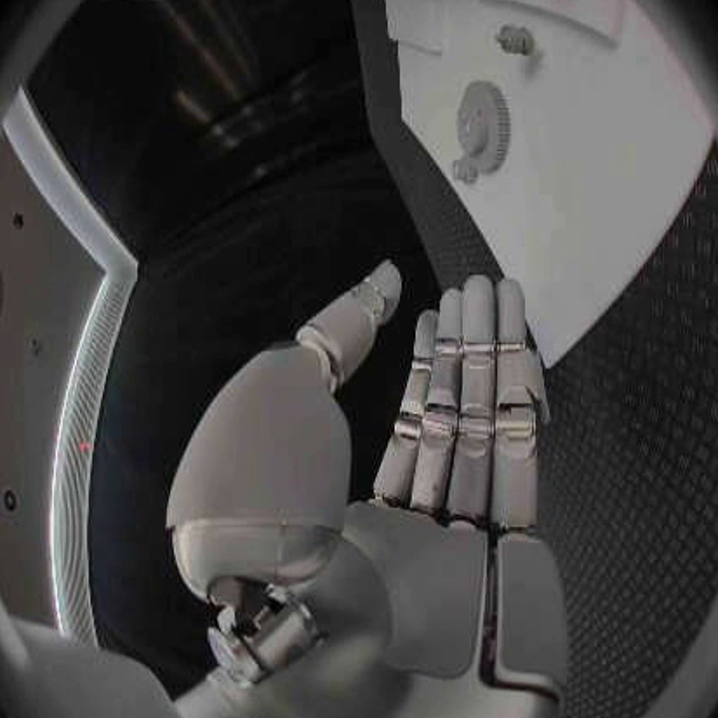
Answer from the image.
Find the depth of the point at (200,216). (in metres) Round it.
Approximately 1.68 meters.
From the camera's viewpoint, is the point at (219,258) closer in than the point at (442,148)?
No
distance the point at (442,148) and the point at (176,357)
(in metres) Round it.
Close to 1.37 meters.
